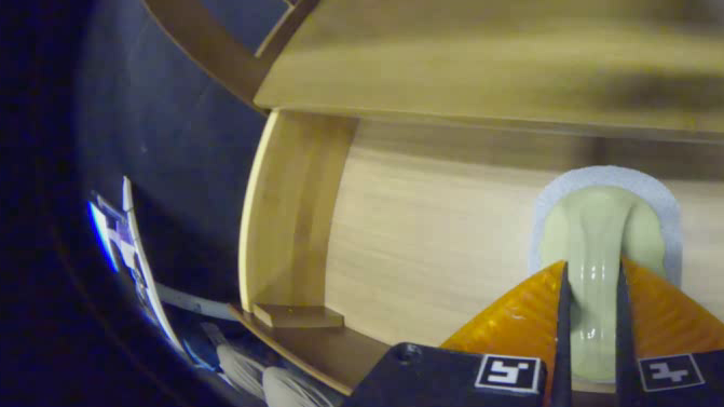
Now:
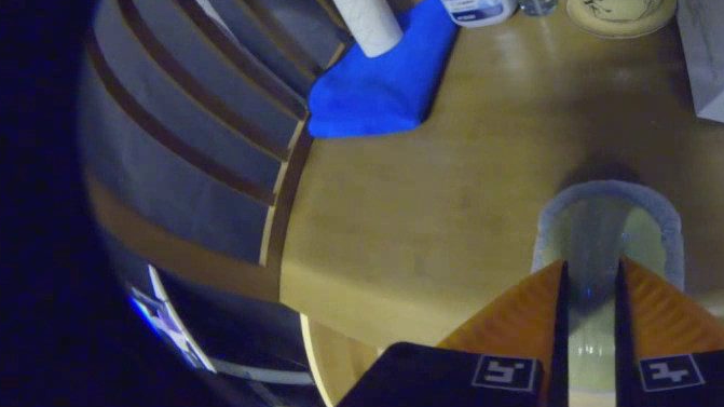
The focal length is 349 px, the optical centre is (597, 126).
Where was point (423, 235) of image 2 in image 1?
out of view
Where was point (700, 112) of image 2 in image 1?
out of view
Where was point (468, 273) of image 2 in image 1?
[472, 16]
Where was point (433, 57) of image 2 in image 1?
out of view
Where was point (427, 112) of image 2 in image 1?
out of view
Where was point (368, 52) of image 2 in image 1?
out of view
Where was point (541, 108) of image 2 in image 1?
out of view
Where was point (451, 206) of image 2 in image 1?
out of view
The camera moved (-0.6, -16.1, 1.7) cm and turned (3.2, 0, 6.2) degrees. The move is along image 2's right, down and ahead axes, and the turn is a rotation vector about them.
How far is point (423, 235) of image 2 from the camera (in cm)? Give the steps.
Match in image 1: out of view, so can't triangulate
Depth by eye ≈ 19.8 cm
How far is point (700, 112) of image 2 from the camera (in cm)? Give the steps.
Match in image 1: out of view, so can't triangulate
Depth by eye ≈ 21.3 cm
